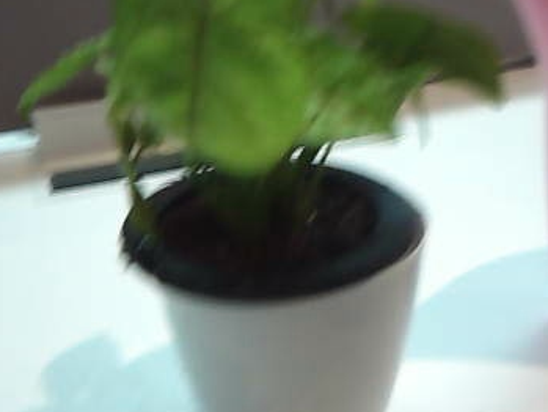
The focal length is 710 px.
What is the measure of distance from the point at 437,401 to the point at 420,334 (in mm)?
63

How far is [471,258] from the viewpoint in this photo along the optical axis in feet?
1.769

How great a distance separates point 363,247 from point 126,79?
12.4 cm

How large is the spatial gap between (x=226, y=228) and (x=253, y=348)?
0.188ft

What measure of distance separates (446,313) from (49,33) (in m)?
0.500

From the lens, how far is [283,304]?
27.0cm

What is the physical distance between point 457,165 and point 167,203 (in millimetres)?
442

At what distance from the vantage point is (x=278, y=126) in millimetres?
222

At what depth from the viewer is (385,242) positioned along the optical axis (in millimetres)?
298

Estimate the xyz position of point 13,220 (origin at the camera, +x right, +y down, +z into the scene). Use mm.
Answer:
(-224, 13, 609)

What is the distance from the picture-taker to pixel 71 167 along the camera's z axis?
713 mm

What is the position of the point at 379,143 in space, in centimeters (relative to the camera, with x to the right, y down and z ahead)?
(11.1, -6.6, 75.4)

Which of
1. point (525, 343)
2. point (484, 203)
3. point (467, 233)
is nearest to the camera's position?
point (525, 343)

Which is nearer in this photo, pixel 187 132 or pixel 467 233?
pixel 187 132

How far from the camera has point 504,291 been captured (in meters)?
0.498

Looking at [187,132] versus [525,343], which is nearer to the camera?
[187,132]

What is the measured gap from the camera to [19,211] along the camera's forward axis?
0.625 m

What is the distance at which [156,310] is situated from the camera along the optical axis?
1.584ft

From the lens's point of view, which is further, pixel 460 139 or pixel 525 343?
pixel 460 139

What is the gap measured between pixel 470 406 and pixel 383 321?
0.418 feet

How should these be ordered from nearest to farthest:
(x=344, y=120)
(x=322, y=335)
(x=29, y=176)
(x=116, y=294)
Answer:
1. (x=344, y=120)
2. (x=322, y=335)
3. (x=116, y=294)
4. (x=29, y=176)

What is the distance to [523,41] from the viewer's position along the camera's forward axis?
0.973 meters

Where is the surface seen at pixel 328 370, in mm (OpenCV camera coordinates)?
(23, 68, 298)
